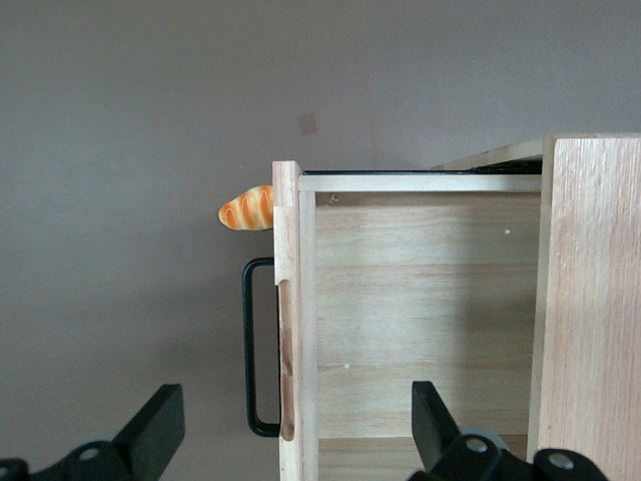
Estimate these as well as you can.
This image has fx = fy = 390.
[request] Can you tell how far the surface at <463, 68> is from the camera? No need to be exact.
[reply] 23 inches
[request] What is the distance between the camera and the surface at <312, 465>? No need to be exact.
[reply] 13 inches
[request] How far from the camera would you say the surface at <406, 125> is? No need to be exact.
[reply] 23 inches
